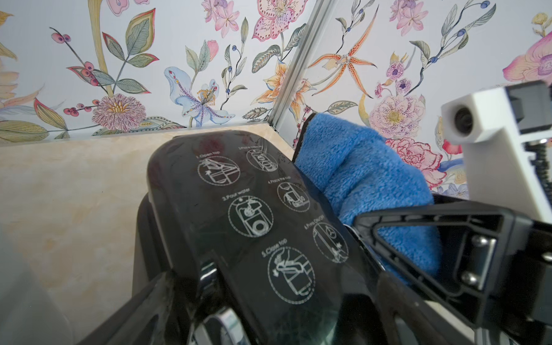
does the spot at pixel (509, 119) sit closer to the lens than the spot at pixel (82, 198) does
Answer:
yes
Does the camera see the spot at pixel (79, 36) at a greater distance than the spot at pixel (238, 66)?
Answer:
no
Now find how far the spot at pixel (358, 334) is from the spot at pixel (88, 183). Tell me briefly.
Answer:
About 40.8 cm.
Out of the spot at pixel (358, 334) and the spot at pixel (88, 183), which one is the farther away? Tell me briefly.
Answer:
Looks like the spot at pixel (88, 183).
